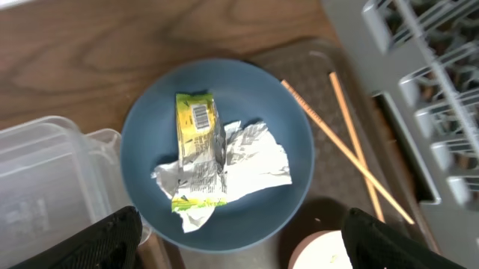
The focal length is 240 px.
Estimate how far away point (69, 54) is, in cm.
30.5
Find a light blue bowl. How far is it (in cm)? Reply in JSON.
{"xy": [251, 96], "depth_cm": 29.5}
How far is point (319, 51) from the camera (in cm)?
33.2
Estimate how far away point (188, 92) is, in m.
0.286
